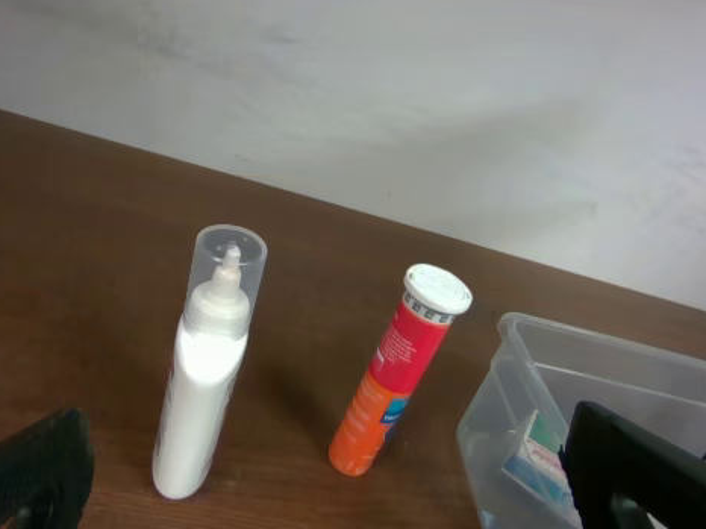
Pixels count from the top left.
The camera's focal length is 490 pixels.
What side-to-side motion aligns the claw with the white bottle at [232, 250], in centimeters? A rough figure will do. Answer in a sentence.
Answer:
The lateral offset of the white bottle at [232, 250] from the gripper fingertips is 4 centimeters to the left.
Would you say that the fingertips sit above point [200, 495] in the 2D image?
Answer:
Yes.
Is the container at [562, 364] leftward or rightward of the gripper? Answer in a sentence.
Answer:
Measured against the claw, the container at [562, 364] lies right.
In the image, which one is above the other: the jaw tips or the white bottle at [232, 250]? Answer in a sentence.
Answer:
In the image, the white bottle at [232, 250] is above the jaw tips.
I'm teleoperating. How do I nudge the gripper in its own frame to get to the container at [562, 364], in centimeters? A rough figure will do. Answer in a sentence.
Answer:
The fingertips will meet the container at [562, 364] after a gripper-frame move of 15 centimeters to the right, 14 centimeters down and 19 centimeters forward.
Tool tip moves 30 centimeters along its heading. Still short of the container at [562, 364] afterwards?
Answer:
No.
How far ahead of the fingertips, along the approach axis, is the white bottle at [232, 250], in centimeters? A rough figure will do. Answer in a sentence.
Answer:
Depth-wise, along the approach, the white bottle at [232, 250] lies in front of the fingers by 11 centimeters.
